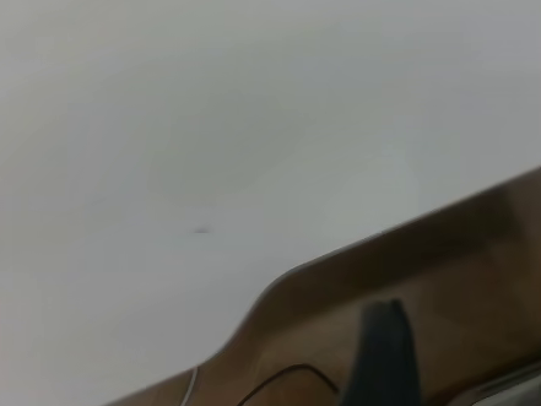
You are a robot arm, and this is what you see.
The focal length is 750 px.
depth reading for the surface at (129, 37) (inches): 15.3
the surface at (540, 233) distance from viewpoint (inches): 44.1
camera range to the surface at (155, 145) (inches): 14.7
